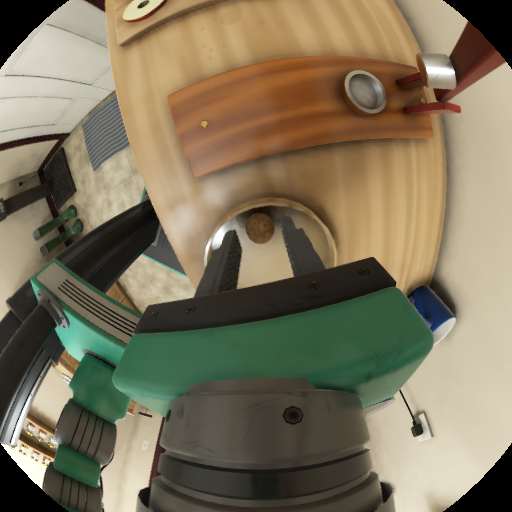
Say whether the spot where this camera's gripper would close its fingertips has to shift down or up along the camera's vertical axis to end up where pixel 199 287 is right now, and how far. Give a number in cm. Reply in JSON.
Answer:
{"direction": "down", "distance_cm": 3.9}

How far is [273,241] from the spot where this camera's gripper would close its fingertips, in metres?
0.04

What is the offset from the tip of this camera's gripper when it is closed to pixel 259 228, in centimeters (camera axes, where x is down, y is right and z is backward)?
(-0.6, -0.1, 0.1)

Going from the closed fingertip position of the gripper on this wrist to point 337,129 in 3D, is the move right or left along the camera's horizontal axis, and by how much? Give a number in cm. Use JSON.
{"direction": "right", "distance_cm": 7.5}

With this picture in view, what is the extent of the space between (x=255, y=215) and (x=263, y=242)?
29mm

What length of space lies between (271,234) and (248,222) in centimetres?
2.6

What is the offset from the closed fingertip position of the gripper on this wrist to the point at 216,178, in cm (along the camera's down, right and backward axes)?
(-6.2, -4.6, -0.6)

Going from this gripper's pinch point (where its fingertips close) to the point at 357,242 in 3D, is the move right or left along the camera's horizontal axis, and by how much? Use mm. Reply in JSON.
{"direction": "right", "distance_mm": 129}

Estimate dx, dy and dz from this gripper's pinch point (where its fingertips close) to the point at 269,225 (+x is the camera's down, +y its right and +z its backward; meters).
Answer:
(-0.009, 0.009, -0.003)

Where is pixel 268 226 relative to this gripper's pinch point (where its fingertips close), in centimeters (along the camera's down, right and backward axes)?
(-0.8, 0.8, -0.2)

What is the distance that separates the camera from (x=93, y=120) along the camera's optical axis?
71.6cm

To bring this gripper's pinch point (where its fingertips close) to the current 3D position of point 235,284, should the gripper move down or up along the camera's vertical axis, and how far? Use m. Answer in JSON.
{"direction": "down", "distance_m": 0.041}

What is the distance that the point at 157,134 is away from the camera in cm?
16.2

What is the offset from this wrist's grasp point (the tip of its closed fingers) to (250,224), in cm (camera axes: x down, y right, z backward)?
(-1.0, -0.9, -0.2)

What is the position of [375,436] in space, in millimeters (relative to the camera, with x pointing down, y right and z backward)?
(897, 594, -504)

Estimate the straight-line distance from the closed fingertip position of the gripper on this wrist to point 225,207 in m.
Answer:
0.06

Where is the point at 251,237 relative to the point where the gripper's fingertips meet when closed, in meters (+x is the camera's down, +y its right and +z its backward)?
(0.002, -0.008, -0.008)

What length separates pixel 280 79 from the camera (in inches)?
4.84

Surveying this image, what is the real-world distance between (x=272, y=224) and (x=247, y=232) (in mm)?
27

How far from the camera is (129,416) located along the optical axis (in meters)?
1.14
